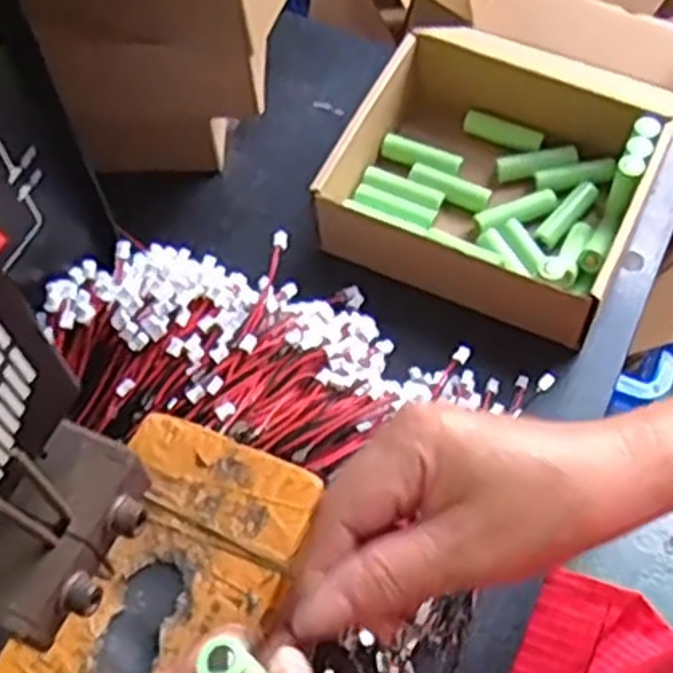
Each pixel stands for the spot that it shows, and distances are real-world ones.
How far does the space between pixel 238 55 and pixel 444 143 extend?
0.505 ft

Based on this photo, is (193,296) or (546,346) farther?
(546,346)

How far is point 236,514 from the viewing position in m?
0.350

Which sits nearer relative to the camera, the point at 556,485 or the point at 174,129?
the point at 556,485

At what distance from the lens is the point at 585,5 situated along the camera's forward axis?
2.118 feet

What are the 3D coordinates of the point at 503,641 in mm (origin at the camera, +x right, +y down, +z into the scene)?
(77, 141, 413)

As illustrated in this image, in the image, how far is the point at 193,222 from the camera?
55.3cm

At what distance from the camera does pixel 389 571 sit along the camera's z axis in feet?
0.918

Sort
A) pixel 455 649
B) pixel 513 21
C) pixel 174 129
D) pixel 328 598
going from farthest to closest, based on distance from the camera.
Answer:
pixel 513 21, pixel 174 129, pixel 455 649, pixel 328 598

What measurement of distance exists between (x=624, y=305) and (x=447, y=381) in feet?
0.380

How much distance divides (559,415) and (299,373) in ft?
0.484

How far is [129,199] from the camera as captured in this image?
1.817 ft

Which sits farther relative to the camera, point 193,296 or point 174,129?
point 174,129

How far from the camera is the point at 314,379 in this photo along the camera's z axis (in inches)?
16.78

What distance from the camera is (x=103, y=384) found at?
41.8cm

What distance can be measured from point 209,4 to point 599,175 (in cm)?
23.8

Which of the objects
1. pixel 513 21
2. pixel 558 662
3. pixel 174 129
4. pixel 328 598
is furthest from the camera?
pixel 513 21

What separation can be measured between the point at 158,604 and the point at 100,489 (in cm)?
9.9

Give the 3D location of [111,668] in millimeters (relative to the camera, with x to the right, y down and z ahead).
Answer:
(-78, 117, 325)

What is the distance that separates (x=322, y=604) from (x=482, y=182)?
13.04 inches

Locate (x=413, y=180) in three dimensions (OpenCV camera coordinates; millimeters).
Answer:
(46, -91, 546)

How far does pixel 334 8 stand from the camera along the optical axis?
3.591ft

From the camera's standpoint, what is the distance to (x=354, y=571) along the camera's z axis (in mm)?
282
